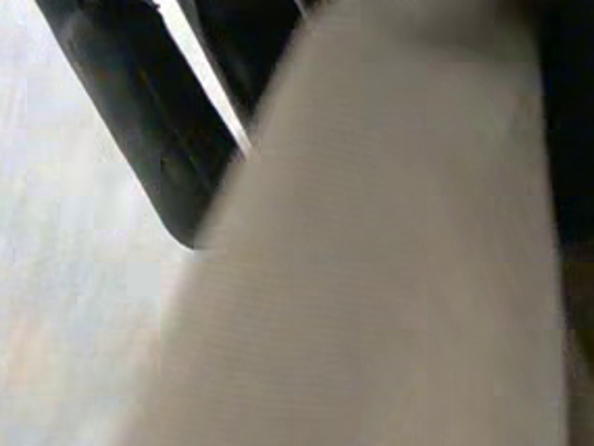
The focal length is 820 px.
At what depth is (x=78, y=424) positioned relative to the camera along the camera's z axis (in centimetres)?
48.3

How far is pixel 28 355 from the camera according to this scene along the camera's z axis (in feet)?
1.620

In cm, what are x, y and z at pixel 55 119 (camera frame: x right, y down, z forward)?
(-14.7, -6.4, 53.7)

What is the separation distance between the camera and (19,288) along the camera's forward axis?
0.505 metres

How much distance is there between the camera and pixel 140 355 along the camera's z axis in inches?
19.62

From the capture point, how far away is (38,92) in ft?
1.779

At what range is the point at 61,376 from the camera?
19.33 inches

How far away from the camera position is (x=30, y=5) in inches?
22.09

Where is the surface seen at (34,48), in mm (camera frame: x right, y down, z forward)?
(-163, -110, 551)

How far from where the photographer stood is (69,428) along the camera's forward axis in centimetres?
48.2

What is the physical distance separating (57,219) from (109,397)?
0.112m

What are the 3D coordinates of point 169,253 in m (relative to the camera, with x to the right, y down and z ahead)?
(-0.075, 0.019, 0.516)

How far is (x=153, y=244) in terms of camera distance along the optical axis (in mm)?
517
